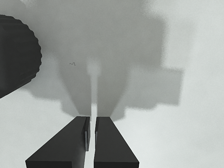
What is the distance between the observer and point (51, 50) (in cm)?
14.1

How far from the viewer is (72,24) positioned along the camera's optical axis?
13.5 cm

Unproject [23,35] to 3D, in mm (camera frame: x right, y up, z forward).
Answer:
(-57, 31, 124)

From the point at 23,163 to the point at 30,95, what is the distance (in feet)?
0.217

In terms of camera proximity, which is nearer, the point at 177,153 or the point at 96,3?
the point at 96,3

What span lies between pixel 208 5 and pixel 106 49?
7.2cm

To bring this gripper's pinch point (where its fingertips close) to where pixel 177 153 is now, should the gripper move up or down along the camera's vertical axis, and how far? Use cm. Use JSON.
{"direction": "down", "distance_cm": 2.5}

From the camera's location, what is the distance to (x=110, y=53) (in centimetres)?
13.8

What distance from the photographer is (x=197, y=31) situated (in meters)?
0.130

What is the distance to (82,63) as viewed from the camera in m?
0.142

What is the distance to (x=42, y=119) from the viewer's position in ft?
0.517

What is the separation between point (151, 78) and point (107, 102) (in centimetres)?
3.7

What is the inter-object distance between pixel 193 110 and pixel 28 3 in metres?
0.141

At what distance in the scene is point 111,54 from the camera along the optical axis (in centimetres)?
13.8

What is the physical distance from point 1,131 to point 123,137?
0.338ft

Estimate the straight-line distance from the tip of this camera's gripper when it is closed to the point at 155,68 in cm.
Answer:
6.1

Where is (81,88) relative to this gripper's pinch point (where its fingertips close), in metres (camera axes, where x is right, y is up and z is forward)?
(-0.010, 0.028, 0.005)

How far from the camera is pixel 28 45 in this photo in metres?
0.126

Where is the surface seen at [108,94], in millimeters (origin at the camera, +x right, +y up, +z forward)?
(-3, -8, 147)

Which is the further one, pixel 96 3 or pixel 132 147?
pixel 132 147

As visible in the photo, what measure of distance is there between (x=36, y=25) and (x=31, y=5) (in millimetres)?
13

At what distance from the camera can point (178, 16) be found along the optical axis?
0.128 meters

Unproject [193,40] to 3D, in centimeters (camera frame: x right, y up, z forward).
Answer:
(5.5, 2.9, 13.1)
